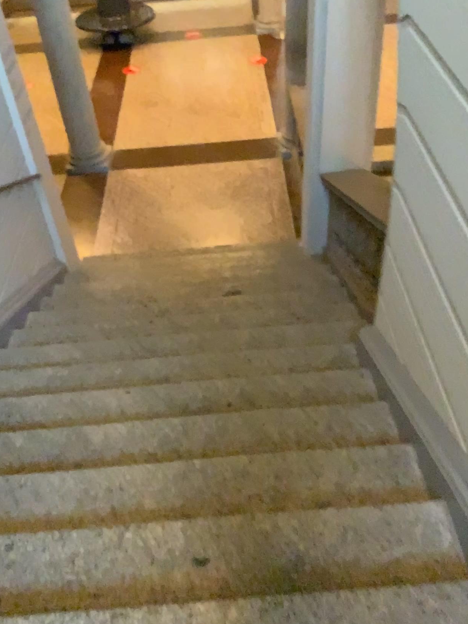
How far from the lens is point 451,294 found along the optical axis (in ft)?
6.67

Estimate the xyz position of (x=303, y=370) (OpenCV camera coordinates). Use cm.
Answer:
(37, 31, 326)

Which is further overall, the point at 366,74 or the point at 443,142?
the point at 366,74

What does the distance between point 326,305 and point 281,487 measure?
2.18 m

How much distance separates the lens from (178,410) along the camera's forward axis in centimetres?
293

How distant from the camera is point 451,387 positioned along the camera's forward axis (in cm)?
208

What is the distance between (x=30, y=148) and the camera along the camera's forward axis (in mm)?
4546

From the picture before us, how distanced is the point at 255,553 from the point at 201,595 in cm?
21

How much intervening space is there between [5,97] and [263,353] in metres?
2.45

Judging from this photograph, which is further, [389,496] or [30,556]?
[389,496]

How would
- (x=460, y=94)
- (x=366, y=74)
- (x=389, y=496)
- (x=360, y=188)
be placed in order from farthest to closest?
1. (x=366, y=74)
2. (x=360, y=188)
3. (x=389, y=496)
4. (x=460, y=94)

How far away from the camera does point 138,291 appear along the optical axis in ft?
15.9

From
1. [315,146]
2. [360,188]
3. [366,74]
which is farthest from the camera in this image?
[315,146]

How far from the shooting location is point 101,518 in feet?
7.15

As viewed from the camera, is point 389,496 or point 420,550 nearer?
point 420,550

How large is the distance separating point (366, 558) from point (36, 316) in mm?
3211

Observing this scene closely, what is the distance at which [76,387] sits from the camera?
325cm

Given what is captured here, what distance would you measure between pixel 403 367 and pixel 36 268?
118 inches

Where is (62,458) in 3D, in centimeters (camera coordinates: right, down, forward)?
(-73, 62, 259)

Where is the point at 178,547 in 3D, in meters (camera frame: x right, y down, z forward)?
(-0.18, 0.76, 1.97)

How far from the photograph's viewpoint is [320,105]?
14.9 ft

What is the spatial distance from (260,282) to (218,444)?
7.95 feet

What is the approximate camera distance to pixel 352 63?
4321 mm
